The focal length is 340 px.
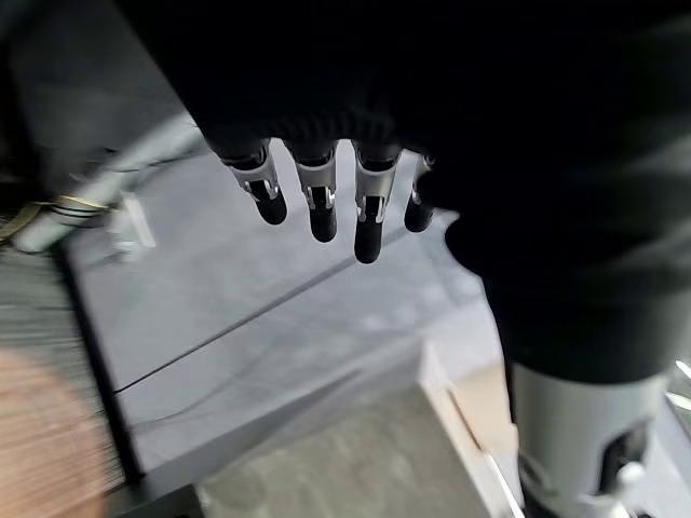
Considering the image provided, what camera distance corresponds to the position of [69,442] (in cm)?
65.0

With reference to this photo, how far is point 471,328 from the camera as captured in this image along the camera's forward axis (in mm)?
641

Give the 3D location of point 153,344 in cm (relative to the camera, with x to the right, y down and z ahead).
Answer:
(-44.1, 14.7, 75.1)

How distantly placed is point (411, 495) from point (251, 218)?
0.632m

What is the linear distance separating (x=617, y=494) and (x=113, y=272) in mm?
936

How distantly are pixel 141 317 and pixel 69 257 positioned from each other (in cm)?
24.5

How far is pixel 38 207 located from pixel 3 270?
0.502 feet

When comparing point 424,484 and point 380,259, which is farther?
point 380,259

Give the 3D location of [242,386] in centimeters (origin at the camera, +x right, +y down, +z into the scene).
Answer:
(-23.1, 22.7, 70.7)

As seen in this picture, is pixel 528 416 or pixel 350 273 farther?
pixel 350 273

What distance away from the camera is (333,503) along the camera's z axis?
0.232 m

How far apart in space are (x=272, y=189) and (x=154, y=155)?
73.0 centimetres

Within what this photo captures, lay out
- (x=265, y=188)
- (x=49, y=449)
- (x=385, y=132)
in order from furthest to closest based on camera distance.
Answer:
(x=49, y=449) > (x=265, y=188) > (x=385, y=132)

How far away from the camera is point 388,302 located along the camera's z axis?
66.9 cm

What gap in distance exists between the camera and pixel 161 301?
75.6 centimetres

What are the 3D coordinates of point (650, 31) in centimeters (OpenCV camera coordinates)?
(3.3, -2.7, 3.7)

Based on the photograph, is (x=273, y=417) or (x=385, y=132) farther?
(x=273, y=417)

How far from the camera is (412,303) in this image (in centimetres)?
66.1

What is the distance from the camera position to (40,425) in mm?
619

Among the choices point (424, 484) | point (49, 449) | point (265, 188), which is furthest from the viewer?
point (49, 449)

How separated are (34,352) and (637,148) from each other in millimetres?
919

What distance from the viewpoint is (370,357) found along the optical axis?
665 mm

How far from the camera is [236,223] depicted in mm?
736
